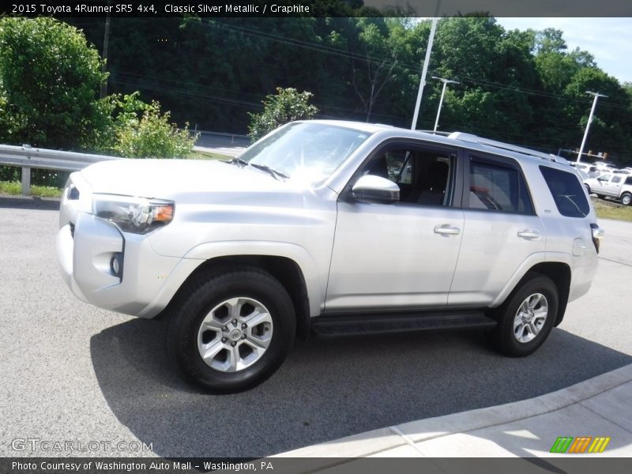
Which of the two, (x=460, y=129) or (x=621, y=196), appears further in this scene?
(x=460, y=129)

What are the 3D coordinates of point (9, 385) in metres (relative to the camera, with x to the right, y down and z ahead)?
(-1.96, 0.95, 3.54)

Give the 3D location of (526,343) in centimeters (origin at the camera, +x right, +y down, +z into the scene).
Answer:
(206, 104, 541)

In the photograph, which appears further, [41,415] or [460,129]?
[460,129]

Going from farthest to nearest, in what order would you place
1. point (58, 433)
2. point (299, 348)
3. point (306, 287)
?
point (299, 348)
point (306, 287)
point (58, 433)

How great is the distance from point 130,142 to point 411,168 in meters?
10.0

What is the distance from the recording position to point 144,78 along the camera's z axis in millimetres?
58812

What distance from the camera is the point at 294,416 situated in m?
3.71

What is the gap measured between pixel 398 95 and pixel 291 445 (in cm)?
7735

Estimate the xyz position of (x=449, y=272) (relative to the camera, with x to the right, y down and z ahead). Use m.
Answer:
(1.12, 0.30, 4.66)

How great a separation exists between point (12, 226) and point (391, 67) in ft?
240

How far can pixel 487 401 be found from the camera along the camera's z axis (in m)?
4.39

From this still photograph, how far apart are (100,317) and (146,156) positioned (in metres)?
9.47

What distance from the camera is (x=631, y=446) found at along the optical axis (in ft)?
12.9

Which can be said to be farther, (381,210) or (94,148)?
(94,148)

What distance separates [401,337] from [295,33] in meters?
64.5

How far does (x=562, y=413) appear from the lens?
424 cm

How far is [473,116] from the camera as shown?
78.2 m

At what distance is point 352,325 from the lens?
4.23m

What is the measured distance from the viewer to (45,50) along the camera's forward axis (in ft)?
40.0

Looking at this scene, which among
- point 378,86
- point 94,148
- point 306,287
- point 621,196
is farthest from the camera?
point 378,86

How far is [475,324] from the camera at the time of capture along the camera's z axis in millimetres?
4883

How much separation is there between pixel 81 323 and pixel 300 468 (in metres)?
2.51
